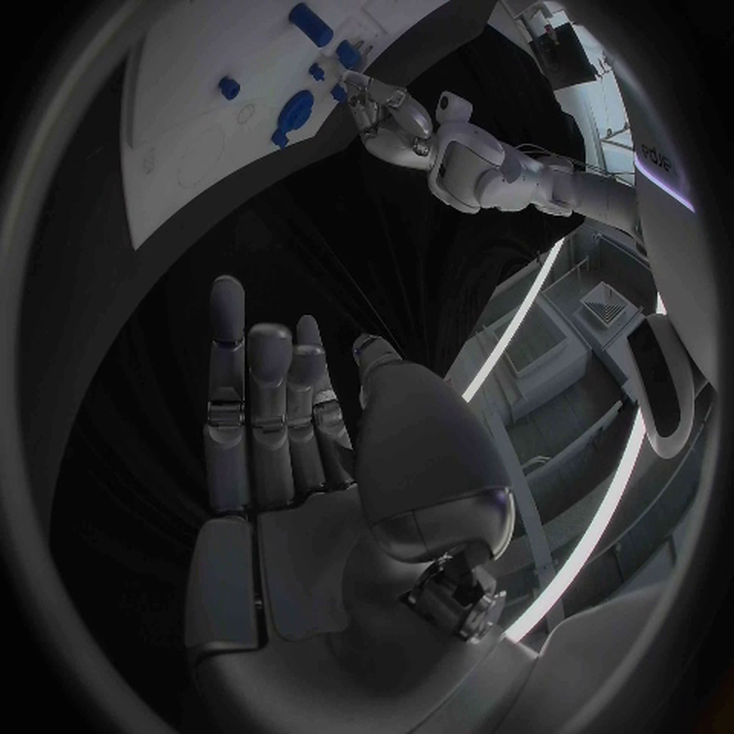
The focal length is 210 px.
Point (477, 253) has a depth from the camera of 1.167 meters.
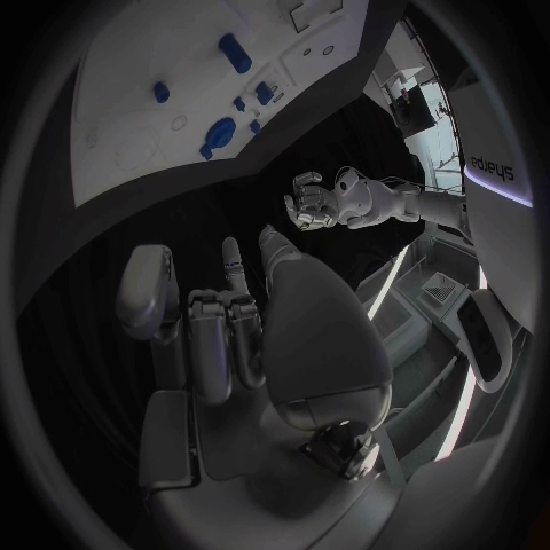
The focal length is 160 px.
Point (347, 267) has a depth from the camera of 1.322 meters.
